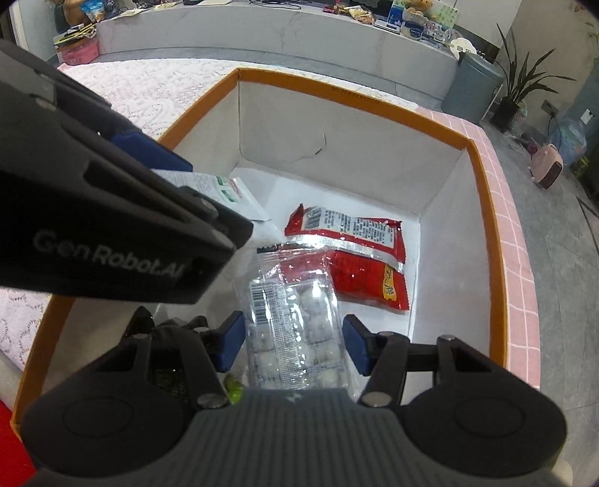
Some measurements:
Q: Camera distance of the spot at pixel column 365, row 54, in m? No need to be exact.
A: It's 1.21 meters away.
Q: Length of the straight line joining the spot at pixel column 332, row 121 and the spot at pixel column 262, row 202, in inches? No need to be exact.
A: Somewhere around 4 inches.
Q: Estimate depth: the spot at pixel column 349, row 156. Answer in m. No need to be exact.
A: Looks like 0.24 meters.
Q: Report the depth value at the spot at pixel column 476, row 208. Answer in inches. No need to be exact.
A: Close to 6 inches.
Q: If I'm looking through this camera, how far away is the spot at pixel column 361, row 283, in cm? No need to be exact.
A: 21 centimeters from the camera.
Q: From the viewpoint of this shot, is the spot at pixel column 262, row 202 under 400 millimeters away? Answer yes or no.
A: yes
